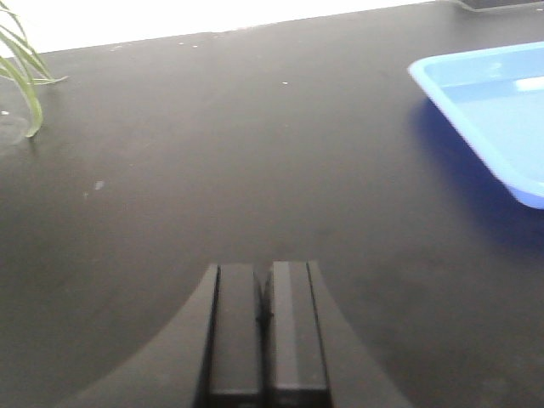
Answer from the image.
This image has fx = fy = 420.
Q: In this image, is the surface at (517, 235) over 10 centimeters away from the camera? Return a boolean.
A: true
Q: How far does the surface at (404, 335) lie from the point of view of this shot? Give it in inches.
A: approximately 9.4 inches
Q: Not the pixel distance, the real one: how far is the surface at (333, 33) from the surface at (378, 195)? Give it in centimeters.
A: approximately 43.2 centimeters
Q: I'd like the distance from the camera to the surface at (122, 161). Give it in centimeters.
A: approximately 44.0 centimeters
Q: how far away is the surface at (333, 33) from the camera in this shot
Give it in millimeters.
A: approximately 685 millimeters
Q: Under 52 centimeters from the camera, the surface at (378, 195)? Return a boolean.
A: true
